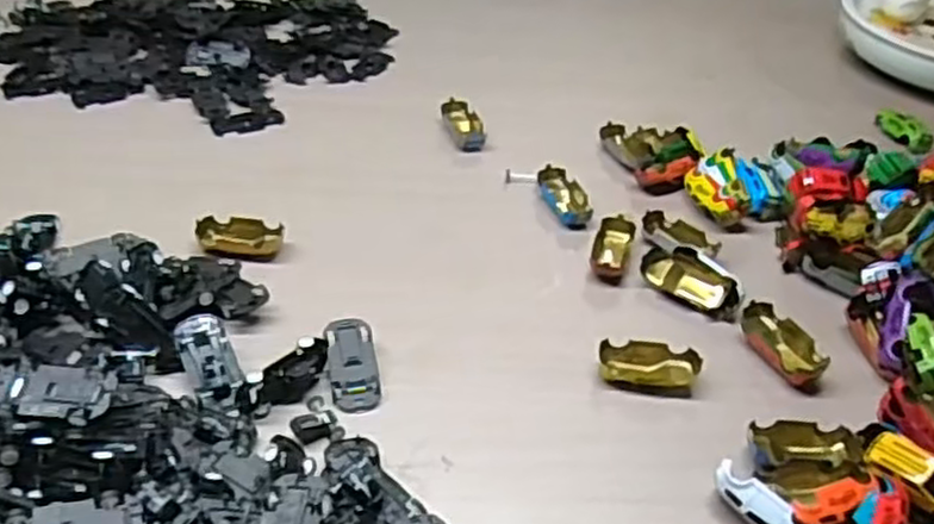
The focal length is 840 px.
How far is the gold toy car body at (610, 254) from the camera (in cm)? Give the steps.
Endpoints: (619, 214), (604, 282)
True span ≈ 5.3 cm
Span in pixels = √((619 − 604)² + (282 − 214)²) = 70 px
Depth = focal length × true span / span in pixels = 840 × 5.3 / 70 = 63.6 cm
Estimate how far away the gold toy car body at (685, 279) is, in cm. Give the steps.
Endpoints: (643, 255), (741, 304)
True span ≈ 7.9 cm
Span in pixels = √((741 − 643)² + (304 − 255)²) = 110 px
Depth = focal length × true span / span in pixels = 840 × 7.9 / 110 = 60.3 cm
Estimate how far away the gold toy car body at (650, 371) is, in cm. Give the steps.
Endpoints: (598, 355), (701, 371)
True span ≈ 6.8 cm
Span in pixels = √((701 − 598)² + (371 − 355)²) = 104 px
Depth = focal length × true span / span in pixels = 840 × 6.8 / 104 = 54.9 cm
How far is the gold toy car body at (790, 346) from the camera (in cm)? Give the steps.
Endpoints: (743, 308), (820, 379)
True span ≈ 7.1 cm
Span in pixels = √((820 − 743)² + (379 − 308)²) = 105 px
Depth = focal length × true span / span in pixels = 840 × 7.1 / 105 = 56.8 cm
